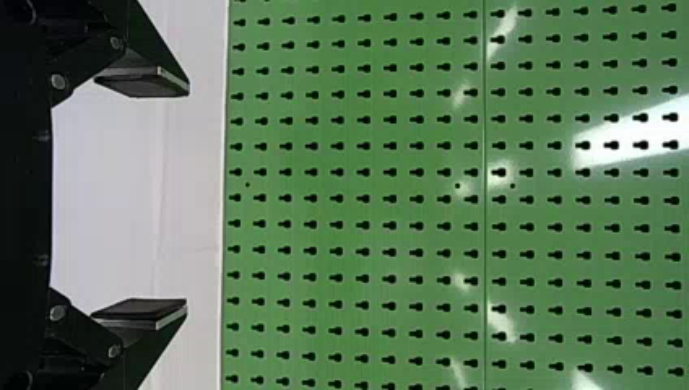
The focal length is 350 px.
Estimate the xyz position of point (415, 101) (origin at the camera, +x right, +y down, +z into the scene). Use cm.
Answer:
(13.8, -19.4, 70.3)

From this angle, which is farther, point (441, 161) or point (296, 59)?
point (296, 59)

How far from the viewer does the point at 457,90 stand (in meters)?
0.693

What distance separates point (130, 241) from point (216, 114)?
356 mm

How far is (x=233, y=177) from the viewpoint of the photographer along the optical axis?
0.759 m

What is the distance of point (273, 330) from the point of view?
0.685 m

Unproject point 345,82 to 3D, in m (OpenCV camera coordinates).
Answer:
(-0.002, -0.247, 0.744)

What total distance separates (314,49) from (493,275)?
58.2 cm

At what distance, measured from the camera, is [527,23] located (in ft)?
2.143

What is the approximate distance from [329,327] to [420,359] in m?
0.182

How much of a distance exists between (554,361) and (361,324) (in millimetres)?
353

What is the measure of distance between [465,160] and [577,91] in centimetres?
23.9

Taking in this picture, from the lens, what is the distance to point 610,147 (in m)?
0.635

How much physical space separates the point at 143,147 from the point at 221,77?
318mm

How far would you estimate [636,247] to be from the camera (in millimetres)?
620

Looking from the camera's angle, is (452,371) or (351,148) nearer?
(452,371)

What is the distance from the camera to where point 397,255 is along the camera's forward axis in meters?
0.666

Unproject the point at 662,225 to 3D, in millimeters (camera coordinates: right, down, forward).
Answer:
(563, 48, 617)

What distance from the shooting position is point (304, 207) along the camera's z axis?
27.84 inches

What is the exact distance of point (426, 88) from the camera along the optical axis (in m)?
0.711

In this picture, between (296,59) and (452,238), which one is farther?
(296,59)
